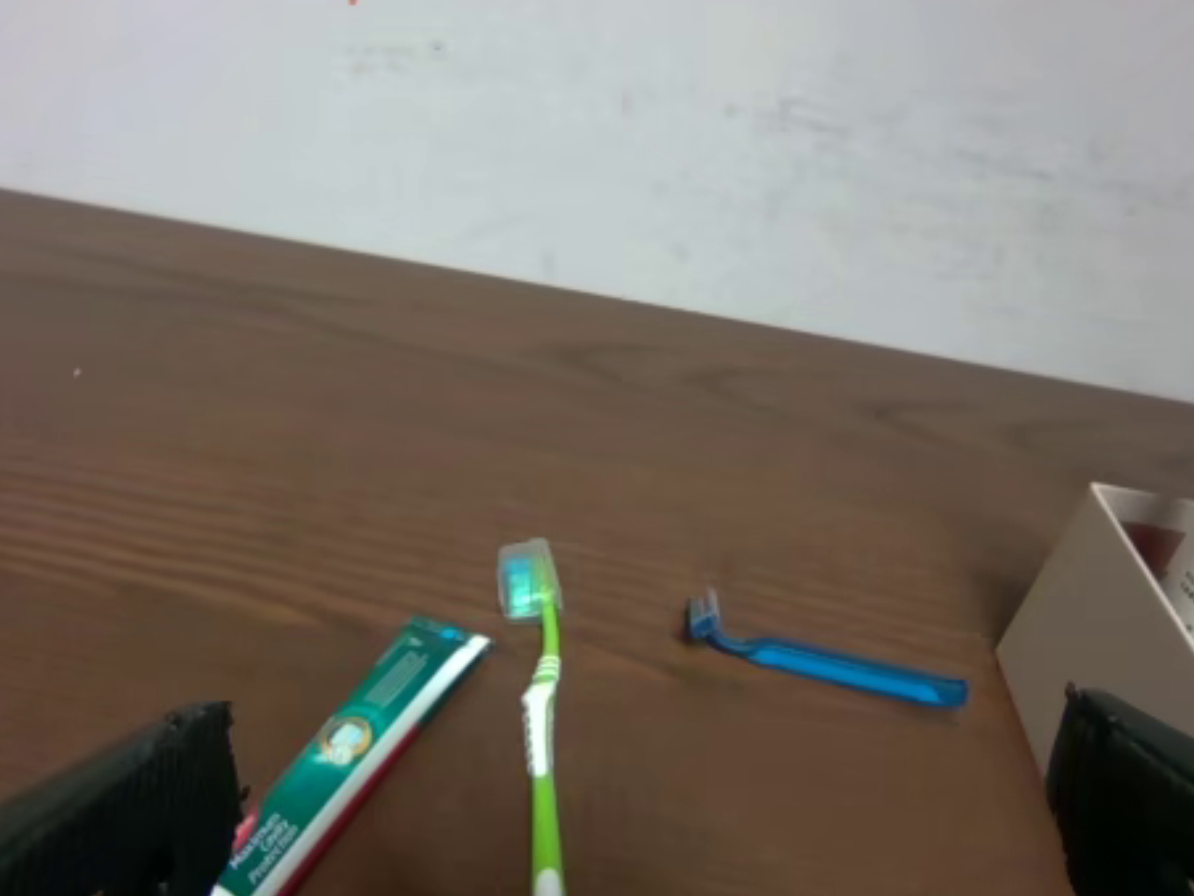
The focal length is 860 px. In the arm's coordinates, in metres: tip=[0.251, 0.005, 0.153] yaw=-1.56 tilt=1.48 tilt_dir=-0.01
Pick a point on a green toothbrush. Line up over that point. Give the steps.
Green toothbrush: pixel (531, 596)
Spot straight below the gripper: below the image
Error right in the image ~ -0.008 m
Error up in the image ~ 0.187 m
Image right, in the arm's axes = (cos(yaw), sin(yaw)) = (cos(-1.56), sin(-1.56)) = (0.011, -1.000)
Image up, in the arm's axes = (-sin(yaw), cos(yaw)) = (1.000, 0.011)
Move = error right * image right + error up * image up = -0.008 * (0.011, -1.000) + 0.187 * (1.000, 0.011) = (0.187, 0.010) m
Goal = tip + move = (0.251, 0.005) + (0.187, 0.010) = (0.438, 0.015) m
Distance to move = sqrt(0.187**2 + 0.010**2) = 0.187 m
Lined up to begin with (within 0.02 m)? 0.187 >= 0.02, so no
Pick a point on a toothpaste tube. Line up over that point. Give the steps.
Toothpaste tube: pixel (320, 791)
Spot straight below the gripper: below the image
Error right in the image ~ -0.059 m
Error up in the image ~ 0.089 m
Image right, in the arm's axes = (cos(yaw), sin(yaw)) = (cos(-1.56), sin(-1.56)) = (0.011, -1.000)
Image up, in the arm's axes = (-sin(yaw), cos(yaw)) = (1.000, 0.011)
Move = error right * image right + error up * image up = -0.059 * (0.011, -1.000) + 0.089 * (1.000, 0.011) = (0.088, 0.060) m
Goal = tip + move = (0.251, 0.005) + (0.088, 0.060) = (0.339, 0.065) m
Distance to move = sqrt(0.088**2 + 0.060**2) = 0.107 m
Lined up to begin with (within 0.02 m)? 0.107 >= 0.02, so no
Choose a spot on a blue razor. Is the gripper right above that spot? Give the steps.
Blue razor: pixel (828, 665)
Spot straight below the gripper: below the image
Error right in the image ~ 0.110 m
Error up in the image ~ 0.175 m
Image right, in the arm's axes = (cos(yaw), sin(yaw)) = (cos(-1.56), sin(-1.56)) = (0.011, -1.000)
Image up, in the arm's axes = (-sin(yaw), cos(yaw)) = (1.000, 0.011)
Move = error right * image right + error up * image up = 0.110 * (0.011, -1.000) + 0.175 * (1.000, 0.011) = (0.176, -0.108) m
Goal = tip + move = (0.251, 0.005) + (0.176, -0.108) = (0.427, -0.103) m
Distance to move = sqrt(0.176**2 + (-0.108)**2) = 0.206 m
Lined up (within 0.02 m)? 0.206 >= 0.02, so no
